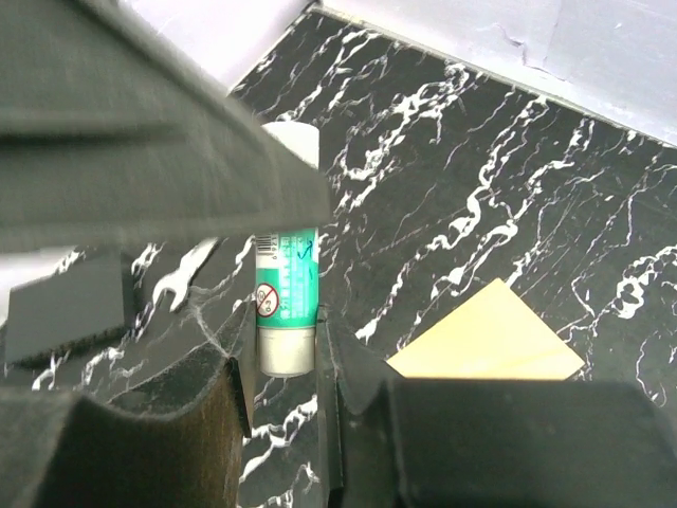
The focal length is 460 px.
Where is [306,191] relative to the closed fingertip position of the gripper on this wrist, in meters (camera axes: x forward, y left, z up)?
(-0.049, -0.010, 0.033)

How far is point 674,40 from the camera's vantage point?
0.454 metres

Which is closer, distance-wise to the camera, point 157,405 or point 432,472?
point 432,472

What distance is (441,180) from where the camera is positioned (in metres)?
0.541

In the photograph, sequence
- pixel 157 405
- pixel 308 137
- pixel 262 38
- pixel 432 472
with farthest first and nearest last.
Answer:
1. pixel 262 38
2. pixel 308 137
3. pixel 157 405
4. pixel 432 472

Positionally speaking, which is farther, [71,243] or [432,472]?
[71,243]

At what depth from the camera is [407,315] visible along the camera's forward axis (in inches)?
18.83

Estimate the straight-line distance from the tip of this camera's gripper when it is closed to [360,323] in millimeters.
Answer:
343

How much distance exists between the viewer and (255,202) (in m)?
0.097

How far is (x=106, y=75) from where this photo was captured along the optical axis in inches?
3.54

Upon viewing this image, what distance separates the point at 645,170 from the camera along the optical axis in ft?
1.646

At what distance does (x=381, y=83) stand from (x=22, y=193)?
23.24 inches

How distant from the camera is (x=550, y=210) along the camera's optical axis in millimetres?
502

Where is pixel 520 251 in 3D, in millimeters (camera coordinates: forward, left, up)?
(487, -189, 3)

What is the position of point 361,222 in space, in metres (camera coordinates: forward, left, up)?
(0.536, -0.025, 0.036)

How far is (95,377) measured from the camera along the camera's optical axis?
1.678 feet

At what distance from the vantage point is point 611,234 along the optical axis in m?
0.479

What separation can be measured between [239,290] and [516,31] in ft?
1.467

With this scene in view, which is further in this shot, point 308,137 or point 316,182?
point 308,137

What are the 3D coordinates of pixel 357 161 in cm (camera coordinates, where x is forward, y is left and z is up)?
(57.4, -2.2, 11.5)

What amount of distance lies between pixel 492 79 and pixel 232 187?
1.895ft

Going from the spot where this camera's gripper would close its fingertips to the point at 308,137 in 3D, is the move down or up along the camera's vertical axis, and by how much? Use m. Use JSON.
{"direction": "up", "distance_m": 0.051}

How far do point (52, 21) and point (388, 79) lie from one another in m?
0.580

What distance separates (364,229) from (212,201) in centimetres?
44.1

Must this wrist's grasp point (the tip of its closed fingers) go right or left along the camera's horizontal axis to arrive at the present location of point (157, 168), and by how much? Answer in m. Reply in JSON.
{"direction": "left", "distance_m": 0.021}

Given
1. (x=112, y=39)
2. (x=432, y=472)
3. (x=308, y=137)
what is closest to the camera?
(x=432, y=472)

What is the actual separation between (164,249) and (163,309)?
8.1 centimetres
